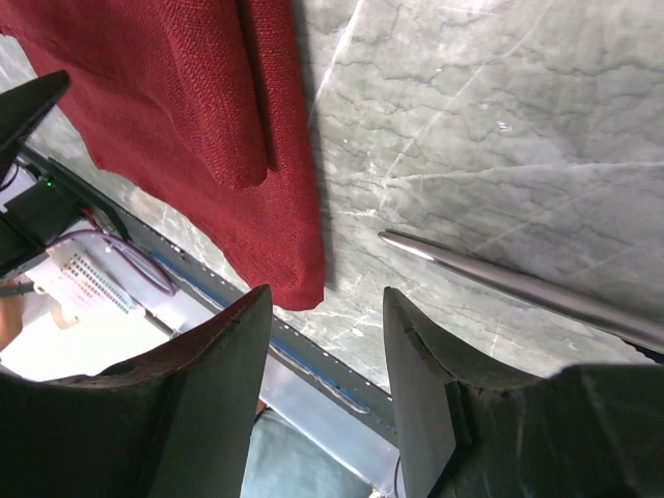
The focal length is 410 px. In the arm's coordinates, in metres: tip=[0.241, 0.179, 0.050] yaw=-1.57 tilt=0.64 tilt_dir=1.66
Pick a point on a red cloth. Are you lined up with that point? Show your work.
Red cloth: at (211, 108)
Where the gripper would land, going straight down: (380, 235)
Error right in the image: about -0.052 m
Error up in the image: about 0.053 m
Image right, in the arm's axes = (cos(yaw), sin(yaw)) = (cos(-1.57), sin(-1.57)) = (0.001, -1.000)
Image up, in the arm's axes = (-sin(yaw), cos(yaw)) = (1.000, 0.001)
Move = error right * image right + error up * image up = -0.052 * (0.001, -1.000) + 0.053 * (1.000, 0.001) = (0.053, 0.052) m
New position = tip + move = (0.241, 0.179) + (0.053, 0.052) = (0.294, 0.231) m
Length of the move = sqrt(0.053^2 + 0.052^2) = 0.074 m
Lined up (within 0.02 m)? 0.074 >= 0.02, so no
